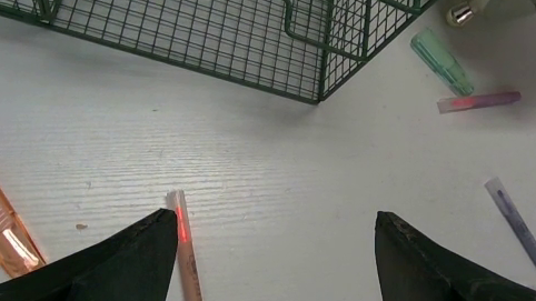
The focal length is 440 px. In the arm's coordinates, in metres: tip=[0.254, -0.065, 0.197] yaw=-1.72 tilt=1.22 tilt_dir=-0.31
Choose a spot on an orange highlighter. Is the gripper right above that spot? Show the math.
Orange highlighter: at (176, 198)
Spot straight below the gripper: (181, 265)
Error right in the picture: about -0.007 m
Error up in the picture: about 0.049 m
Picture right, in the arm's axes = (cos(yaw), sin(yaw)) = (cos(-1.72), sin(-1.72)) = (-0.149, -0.989)
Picture up, in the arm's axes = (-sin(yaw), cos(yaw)) = (0.989, -0.149)
Move = error right * picture right + error up * picture up = -0.007 * (-0.149, -0.989) + 0.049 * (0.989, -0.149) = (0.050, 0.000) m
Goal = tip + move = (0.254, -0.065) + (0.050, 0.000) = (0.304, -0.065) m
Distance to move = sqrt(0.050^2 + 0.000^2) = 0.050 m
Lined up (within 0.02 m)? 0.050 >= 0.02, so no
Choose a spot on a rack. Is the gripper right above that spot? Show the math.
Rack: at (309, 18)
Spot straight below the gripper: (181, 265)
Error right in the picture: about 0.100 m
Error up in the picture: about 0.234 m
Picture right, in the arm's axes = (cos(yaw), sin(yaw)) = (cos(-1.72), sin(-1.72)) = (-0.149, -0.989)
Picture up, in the arm's axes = (-sin(yaw), cos(yaw)) = (0.989, -0.149)
Move = error right * picture right + error up * picture up = 0.100 * (-0.149, -0.989) + 0.234 * (0.989, -0.149) = (0.217, -0.134) m
Goal = tip + move = (0.254, -0.065) + (0.217, -0.134) = (0.471, -0.199) m
Distance to move = sqrt(0.217^2 + (-0.134)^2) = 0.255 m
Lined up (within 0.02 m)? 0.255 >= 0.02, so no
